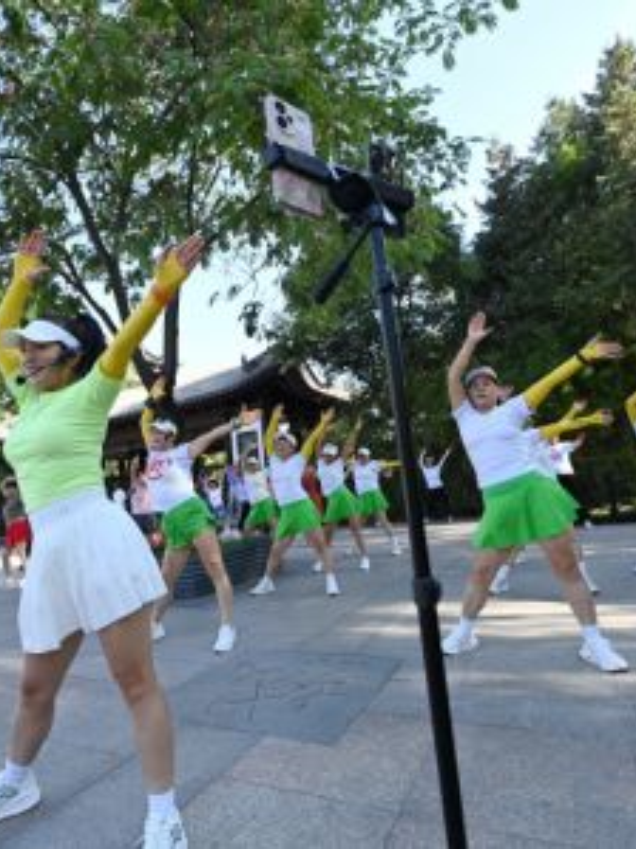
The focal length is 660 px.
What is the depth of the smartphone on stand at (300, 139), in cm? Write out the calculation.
Edge pixels: (286, 101), (300, 213)
Real size ≈ 31.1 cm
Size in the image = sqrt((300 - 286)^2 + (213 - 101)^2) = 113 px
Depth = focal length * real size / size in the image = 660 * 31.1 / 113 = 181.6 cm
